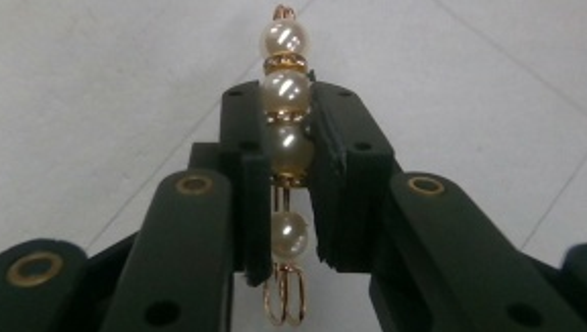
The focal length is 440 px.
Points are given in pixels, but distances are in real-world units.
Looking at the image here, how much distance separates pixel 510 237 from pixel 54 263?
11.6cm

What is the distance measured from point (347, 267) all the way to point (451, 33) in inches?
3.29

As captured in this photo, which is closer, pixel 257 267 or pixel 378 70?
pixel 257 267

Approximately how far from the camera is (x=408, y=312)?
79 mm

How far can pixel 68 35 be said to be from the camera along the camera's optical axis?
4.90 inches

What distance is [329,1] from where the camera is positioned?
0.445 ft

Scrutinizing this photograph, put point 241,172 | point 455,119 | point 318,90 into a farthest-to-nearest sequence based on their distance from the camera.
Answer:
point 455,119 → point 318,90 → point 241,172

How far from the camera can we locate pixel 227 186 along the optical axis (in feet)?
0.26

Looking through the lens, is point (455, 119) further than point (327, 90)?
Yes

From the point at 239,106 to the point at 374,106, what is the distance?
45 mm

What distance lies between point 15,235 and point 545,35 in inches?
6.49

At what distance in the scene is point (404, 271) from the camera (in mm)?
79

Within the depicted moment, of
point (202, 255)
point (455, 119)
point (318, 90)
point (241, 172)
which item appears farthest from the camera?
point (455, 119)

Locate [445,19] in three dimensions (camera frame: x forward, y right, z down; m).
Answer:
(0.138, 0.046, -0.045)

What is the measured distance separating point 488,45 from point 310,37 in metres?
0.05

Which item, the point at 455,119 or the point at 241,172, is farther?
the point at 455,119

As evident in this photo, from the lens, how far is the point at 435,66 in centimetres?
13.5

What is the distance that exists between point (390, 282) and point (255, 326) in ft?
0.15

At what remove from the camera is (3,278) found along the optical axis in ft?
0.19

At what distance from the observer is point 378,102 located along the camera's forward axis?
0.13 m

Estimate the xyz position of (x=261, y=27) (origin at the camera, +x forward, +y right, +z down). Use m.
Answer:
(0.131, -0.010, -0.041)

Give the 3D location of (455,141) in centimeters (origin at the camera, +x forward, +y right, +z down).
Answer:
(13.2, 4.6, -0.7)

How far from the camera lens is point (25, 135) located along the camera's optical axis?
0.12 metres
